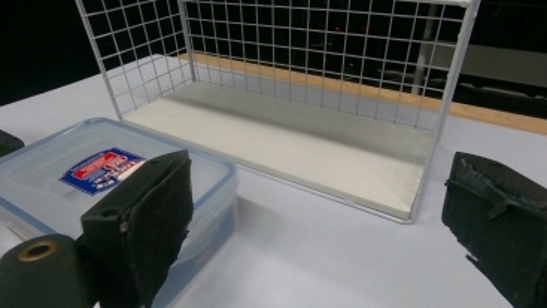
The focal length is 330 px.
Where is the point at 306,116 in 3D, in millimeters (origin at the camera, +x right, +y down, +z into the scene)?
(45, -50, 438)

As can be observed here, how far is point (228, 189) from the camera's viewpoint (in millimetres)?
249

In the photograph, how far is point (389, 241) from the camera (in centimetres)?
27.4

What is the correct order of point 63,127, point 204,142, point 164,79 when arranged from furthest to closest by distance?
point 164,79
point 63,127
point 204,142

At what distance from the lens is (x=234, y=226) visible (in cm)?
28.8

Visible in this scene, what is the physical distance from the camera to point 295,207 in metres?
0.32

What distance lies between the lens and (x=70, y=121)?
482mm

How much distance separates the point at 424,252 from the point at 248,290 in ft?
0.48

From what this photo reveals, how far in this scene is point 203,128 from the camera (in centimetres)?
42.1

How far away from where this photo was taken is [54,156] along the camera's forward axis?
280 mm

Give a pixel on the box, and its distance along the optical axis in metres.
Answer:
(58, 177), 0.259 metres

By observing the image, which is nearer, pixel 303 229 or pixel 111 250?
pixel 111 250

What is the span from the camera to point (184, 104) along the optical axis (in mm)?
481

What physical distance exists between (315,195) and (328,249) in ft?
0.22

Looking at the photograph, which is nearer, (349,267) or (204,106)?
(349,267)

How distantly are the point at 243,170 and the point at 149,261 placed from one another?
29.6 cm

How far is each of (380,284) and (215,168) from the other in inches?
6.11

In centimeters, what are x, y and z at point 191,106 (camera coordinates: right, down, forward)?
(-11.9, -7.0, 47.7)
